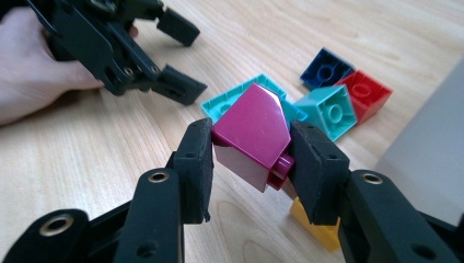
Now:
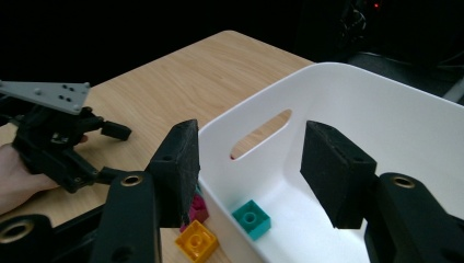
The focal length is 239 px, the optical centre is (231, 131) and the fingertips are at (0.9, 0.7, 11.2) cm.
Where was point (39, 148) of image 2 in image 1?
[70, 3]
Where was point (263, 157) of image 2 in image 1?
out of view
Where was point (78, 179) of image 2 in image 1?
[129, 71]
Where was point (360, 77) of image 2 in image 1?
out of view
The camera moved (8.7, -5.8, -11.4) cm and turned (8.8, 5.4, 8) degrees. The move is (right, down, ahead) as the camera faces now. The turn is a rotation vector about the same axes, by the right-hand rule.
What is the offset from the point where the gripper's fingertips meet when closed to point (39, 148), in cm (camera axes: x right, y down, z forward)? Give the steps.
In image 1: (70, 3)
Lens distortion: small
With the camera's turn undone = (70, 3) rotated by (-8.8, -5.4, -8) degrees = (32, 64)
Parallax in y = 64 - 148 = -84 px
Pixels from centre = 64 - 131 = -67 px
Depth = (focal length * move down - pixels from centre * move ahead) / parallax = (239 * (-5.8) - (-67) * (-11.4)) / (-84) = (-1386.2 - 763.8) / (-84) = -2150 / (-84) = 25.6 cm
Right of the camera ≈ -20.8 cm
Down from the camera ≈ 1.9 cm
From the fingertips = (right, down, depth) - fingertips = (-20.8, 1.9, 25.6) - (0.9, 0.7, 11.2) = (-21.7, 1.2, 14.4) cm
Between the fingers? no
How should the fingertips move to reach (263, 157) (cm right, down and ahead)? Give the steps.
In image 1: out of view, so can't triangulate
Estimated depth ≈ 25.6 cm
Right of the camera = (x - centre x) * depth / focal length = (263 - 231) * 25.6 / 239 = 3.4 cm
Down from the camera = (y - centre y) * depth / focal length = (157 - 131) * 25.6 / 239 = 2.8 cm
From the fingertips = (right, down, depth) - fingertips = (3.4, 2.8, 25.6) - (0.9, 0.7, 11.2) = (2.5, 2.1, 14.4) cm
Between the fingers? no
